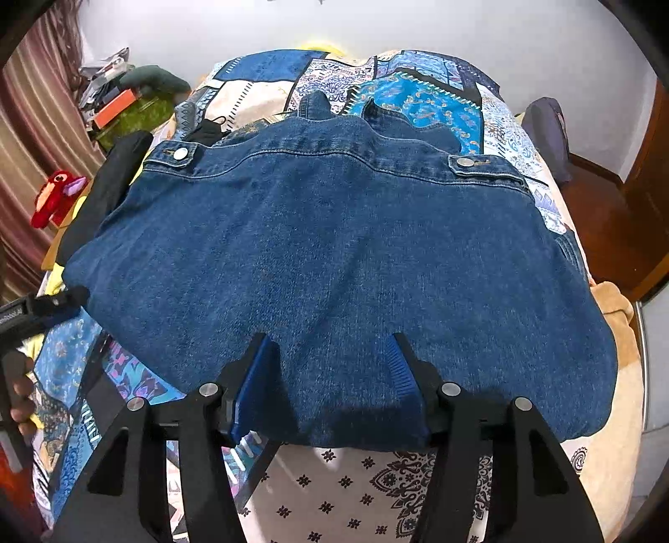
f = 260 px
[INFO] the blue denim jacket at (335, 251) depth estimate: 14.8 cm
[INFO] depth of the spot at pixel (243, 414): 7.1 cm
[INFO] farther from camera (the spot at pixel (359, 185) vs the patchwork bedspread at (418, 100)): the patchwork bedspread at (418, 100)
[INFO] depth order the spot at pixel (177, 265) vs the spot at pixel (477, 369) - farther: the spot at pixel (177, 265)
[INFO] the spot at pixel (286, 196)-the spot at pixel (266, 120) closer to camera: the spot at pixel (286, 196)
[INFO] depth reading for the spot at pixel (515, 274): 13.2 cm
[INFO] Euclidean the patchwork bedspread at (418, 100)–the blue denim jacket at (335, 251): 33.7 cm
